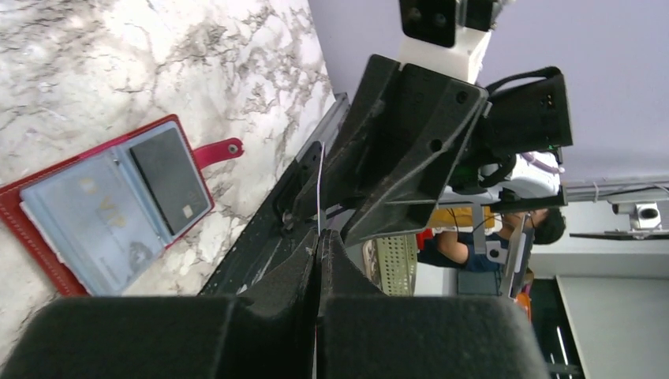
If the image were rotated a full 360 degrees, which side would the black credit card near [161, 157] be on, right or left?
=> left
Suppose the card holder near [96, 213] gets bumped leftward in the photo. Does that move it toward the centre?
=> no
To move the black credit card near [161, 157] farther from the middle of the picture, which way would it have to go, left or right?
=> left
